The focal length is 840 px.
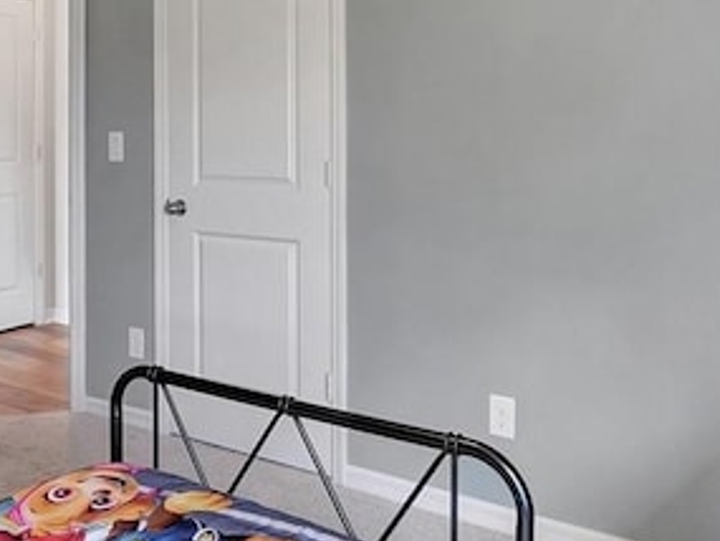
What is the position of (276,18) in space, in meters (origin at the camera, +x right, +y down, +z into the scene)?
(-0.31, -0.93, 2.99)

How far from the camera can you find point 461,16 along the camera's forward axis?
2628 millimetres

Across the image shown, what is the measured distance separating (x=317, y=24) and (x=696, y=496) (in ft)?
6.20

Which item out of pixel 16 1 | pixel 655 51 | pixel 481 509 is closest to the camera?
pixel 655 51

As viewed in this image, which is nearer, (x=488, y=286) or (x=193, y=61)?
(x=488, y=286)

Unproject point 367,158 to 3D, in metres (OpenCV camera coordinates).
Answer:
(0.02, -0.39, 2.87)

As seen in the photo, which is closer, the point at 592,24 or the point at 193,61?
the point at 592,24

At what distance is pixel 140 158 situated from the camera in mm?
3419

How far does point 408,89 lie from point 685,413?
1.28 metres

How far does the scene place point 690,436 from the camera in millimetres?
2446

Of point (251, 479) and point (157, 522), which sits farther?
point (251, 479)

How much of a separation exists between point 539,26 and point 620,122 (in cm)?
38

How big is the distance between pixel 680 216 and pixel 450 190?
70 cm

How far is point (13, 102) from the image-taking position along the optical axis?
16.5 ft

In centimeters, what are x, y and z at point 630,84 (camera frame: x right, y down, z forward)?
(77, -54, 240)

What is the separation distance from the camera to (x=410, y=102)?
9.04ft

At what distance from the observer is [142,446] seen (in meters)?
3.40

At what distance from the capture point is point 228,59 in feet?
10.2

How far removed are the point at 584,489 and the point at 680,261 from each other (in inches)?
29.4

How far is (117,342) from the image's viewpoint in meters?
3.61

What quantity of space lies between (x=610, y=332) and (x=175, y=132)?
181 centimetres

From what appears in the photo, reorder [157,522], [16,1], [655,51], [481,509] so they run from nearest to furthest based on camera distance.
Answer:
[157,522], [655,51], [481,509], [16,1]

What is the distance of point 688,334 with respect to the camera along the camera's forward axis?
2.41m
